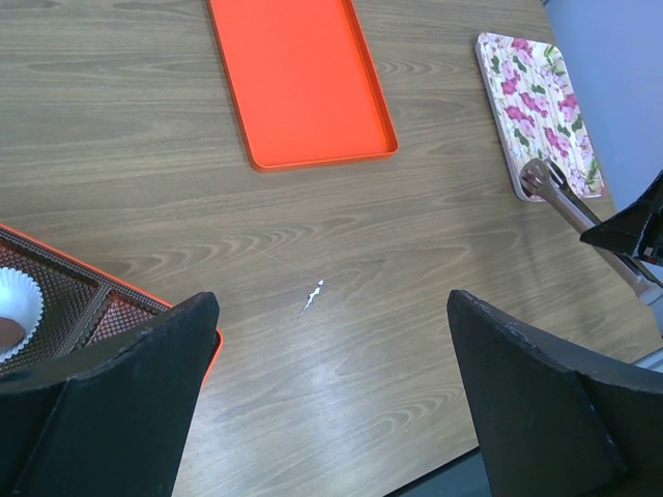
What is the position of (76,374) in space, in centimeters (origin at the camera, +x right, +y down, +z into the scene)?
(-4.8, 2.3, 7.4)

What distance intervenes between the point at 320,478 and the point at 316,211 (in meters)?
0.288

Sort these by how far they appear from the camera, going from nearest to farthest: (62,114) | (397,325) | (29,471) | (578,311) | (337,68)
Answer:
(29,471) < (62,114) < (397,325) < (337,68) < (578,311)

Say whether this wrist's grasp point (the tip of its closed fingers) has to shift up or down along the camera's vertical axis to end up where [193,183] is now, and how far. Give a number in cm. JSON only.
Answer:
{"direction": "up", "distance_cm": 8.9}

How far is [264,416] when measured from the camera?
1.325 ft

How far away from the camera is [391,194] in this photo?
0.531 m

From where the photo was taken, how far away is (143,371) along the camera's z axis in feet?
0.305

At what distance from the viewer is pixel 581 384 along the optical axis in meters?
0.070

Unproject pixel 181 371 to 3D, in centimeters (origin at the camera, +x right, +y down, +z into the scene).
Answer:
(-4.4, 3.4, 11.6)

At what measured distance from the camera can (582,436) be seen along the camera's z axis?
6.9 centimetres

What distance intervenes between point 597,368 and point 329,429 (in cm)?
39.4

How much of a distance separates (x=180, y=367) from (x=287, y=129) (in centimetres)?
41.4

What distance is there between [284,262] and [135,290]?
0.162 meters

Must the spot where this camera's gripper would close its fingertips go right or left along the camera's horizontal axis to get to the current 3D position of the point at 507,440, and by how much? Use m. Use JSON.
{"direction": "right", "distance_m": 0.045}

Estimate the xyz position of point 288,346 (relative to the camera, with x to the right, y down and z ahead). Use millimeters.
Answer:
(-49, 101, 430)

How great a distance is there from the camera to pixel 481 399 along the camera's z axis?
0.117m

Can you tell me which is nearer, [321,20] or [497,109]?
[321,20]

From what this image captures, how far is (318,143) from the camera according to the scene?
502 millimetres

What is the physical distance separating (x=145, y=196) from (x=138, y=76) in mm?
135

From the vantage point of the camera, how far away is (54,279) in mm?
343

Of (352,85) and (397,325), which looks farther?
(352,85)

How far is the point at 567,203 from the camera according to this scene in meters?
0.572

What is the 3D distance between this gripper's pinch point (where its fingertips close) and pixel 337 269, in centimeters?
32.4

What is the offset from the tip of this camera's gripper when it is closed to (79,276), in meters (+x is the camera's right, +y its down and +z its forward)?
(-0.213, 0.004, 0.188)

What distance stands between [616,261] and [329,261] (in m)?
0.371

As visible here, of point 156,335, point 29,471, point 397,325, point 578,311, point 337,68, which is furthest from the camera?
point 578,311

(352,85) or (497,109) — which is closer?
(352,85)
